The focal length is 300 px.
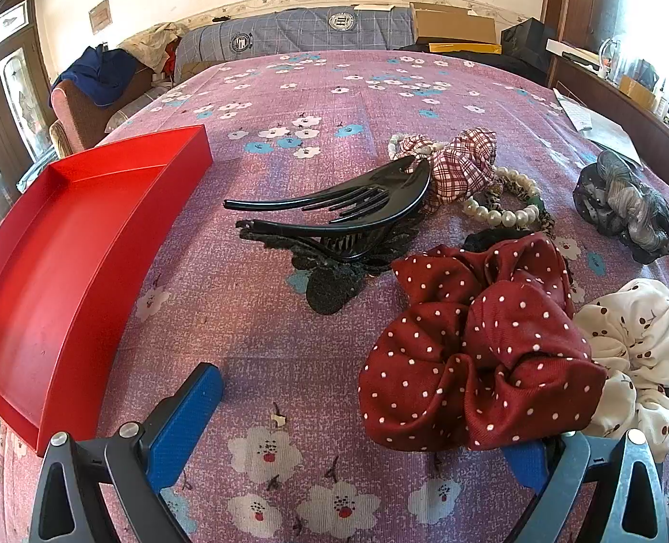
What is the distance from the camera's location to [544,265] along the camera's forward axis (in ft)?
0.29

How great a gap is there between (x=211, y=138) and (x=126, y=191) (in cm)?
9.6

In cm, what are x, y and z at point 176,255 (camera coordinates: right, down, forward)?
(-9.1, -1.0, 15.3)

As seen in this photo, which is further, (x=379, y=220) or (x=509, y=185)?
(x=509, y=185)

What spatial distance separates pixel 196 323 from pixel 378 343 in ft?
0.28

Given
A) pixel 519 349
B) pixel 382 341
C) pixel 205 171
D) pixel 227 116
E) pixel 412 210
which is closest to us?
pixel 519 349

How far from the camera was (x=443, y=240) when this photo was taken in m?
0.15

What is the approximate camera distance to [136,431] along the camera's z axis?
62 mm

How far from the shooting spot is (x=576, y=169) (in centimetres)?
21.0

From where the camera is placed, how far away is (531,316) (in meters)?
0.07

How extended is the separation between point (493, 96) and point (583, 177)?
255mm

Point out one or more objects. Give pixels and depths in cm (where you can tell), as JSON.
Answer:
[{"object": "floral cloth", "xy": [264, 324], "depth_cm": 12.5}, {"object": "red polka-dot scrunchie", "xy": [475, 358], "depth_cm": 8.1}, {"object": "empty red tray", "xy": [63, 267]}]

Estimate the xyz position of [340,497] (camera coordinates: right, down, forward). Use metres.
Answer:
(0.001, 0.079, 0.081)

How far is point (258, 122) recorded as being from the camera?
0.26m

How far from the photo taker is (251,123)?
0.852 ft

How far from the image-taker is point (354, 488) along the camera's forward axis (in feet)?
0.27

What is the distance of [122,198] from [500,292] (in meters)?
0.26
